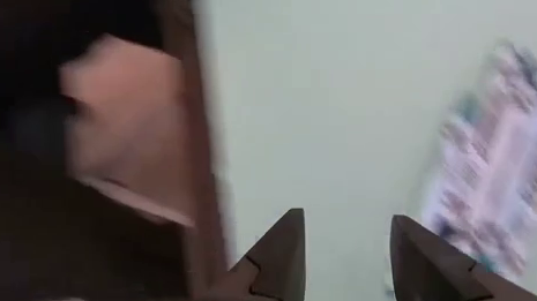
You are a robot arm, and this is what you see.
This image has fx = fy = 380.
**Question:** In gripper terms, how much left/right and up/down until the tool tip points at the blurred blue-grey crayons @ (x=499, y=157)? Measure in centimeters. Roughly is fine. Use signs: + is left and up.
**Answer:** (-6, 1)

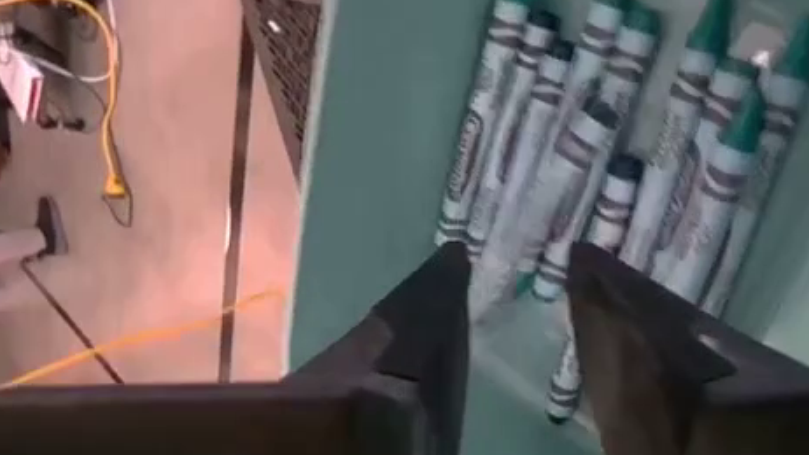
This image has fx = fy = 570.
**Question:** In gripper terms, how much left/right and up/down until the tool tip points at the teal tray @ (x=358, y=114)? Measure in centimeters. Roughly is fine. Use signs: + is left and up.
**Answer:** (4, 2)

